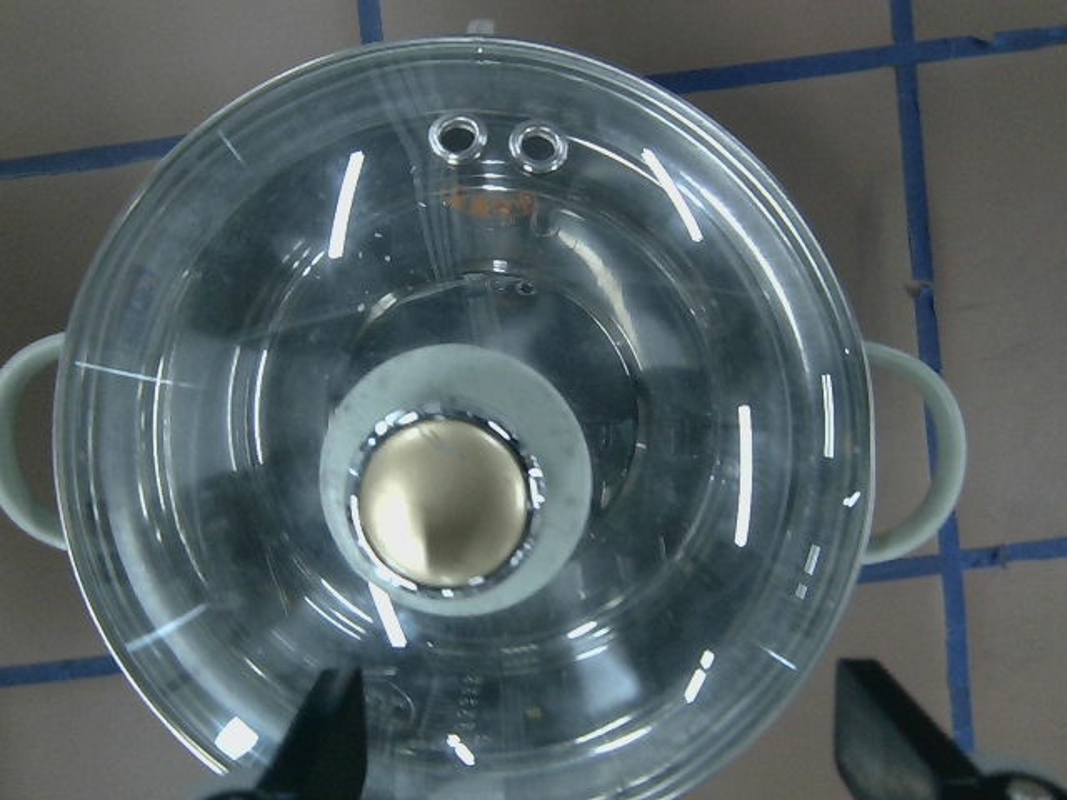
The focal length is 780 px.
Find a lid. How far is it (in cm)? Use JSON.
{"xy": [464, 375], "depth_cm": 19.2}
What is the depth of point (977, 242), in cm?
35.6
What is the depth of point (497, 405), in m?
0.19
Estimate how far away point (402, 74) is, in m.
0.23
